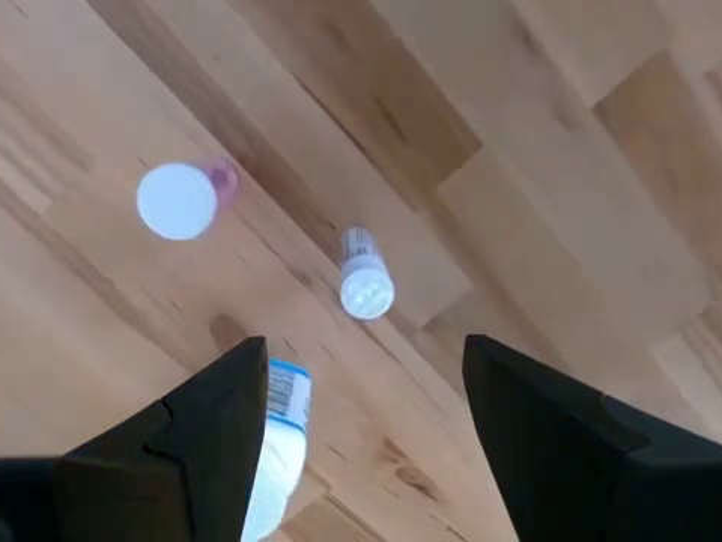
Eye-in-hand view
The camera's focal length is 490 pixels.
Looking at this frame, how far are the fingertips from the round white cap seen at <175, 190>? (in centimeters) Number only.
9.5

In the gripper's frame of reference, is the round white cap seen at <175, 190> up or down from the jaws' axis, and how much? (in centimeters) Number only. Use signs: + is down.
-2.3

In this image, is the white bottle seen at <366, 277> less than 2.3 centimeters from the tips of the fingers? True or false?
false

